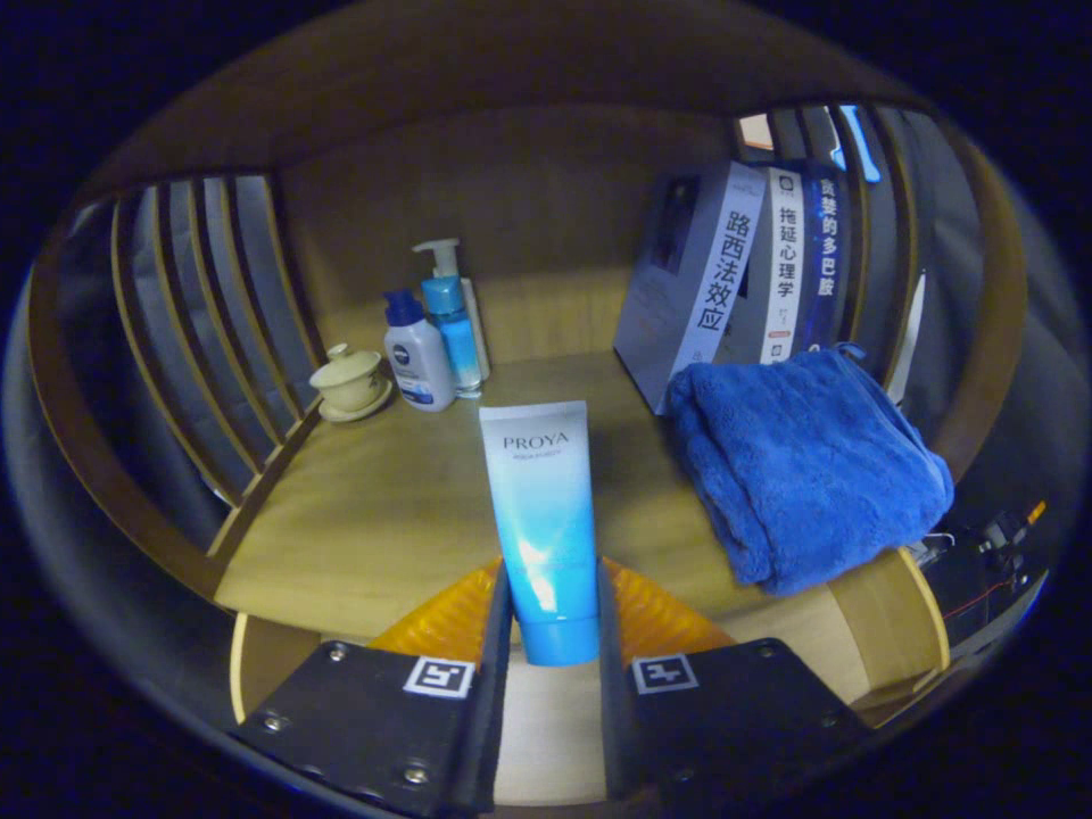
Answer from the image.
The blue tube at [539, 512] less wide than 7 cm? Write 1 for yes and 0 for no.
1

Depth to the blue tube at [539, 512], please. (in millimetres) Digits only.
122

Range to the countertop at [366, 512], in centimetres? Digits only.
25.0

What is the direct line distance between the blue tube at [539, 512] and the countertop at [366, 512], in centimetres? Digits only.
19.3

